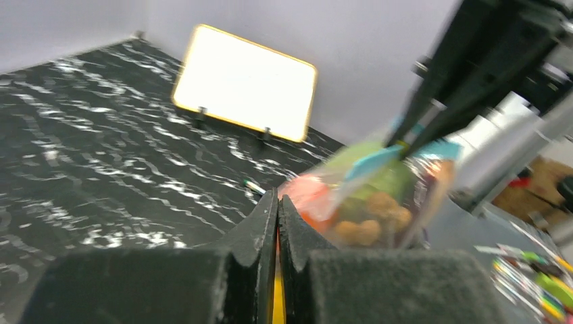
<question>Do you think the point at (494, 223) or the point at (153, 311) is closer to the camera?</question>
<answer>The point at (153, 311).</answer>
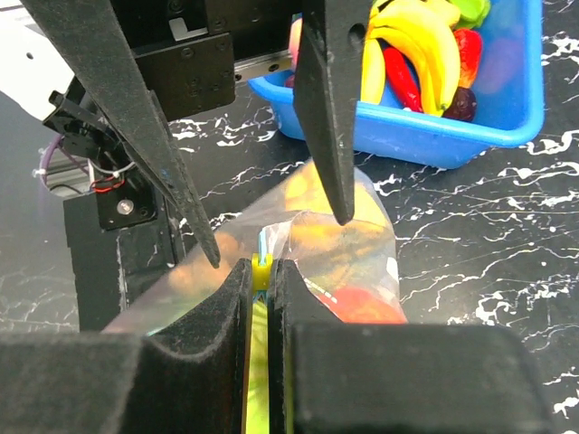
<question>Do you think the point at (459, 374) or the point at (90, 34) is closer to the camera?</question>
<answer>The point at (459, 374).</answer>
